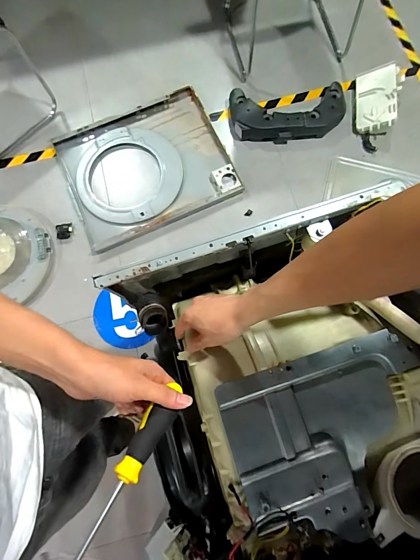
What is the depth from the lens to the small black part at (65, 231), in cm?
125.4
